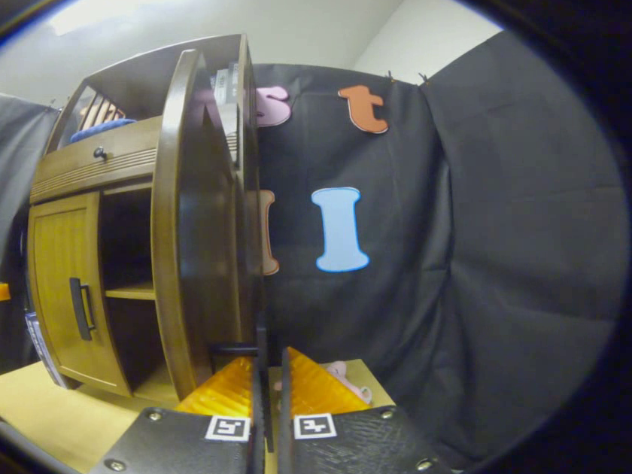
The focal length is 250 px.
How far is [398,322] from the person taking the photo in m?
0.819

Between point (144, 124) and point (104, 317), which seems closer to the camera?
point (104, 317)

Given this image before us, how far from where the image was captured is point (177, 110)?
93mm

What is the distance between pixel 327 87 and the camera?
87.8 cm

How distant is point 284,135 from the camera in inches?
32.08

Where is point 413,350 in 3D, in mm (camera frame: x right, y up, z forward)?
(423, -508, 836)

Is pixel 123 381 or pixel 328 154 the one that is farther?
pixel 328 154

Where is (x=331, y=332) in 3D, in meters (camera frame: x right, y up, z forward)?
(0.064, -0.368, 0.772)

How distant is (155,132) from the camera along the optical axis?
348mm

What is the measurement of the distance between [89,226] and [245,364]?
1.513 feet

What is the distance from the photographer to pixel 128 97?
23.25 inches

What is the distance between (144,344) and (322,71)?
1.374 meters

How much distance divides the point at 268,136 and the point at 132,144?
1.775ft

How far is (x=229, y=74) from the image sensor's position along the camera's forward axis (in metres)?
0.508

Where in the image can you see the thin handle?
(262,350)

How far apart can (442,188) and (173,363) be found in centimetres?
100.6

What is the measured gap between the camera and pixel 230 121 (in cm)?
37.6

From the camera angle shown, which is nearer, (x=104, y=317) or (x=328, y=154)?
(x=104, y=317)
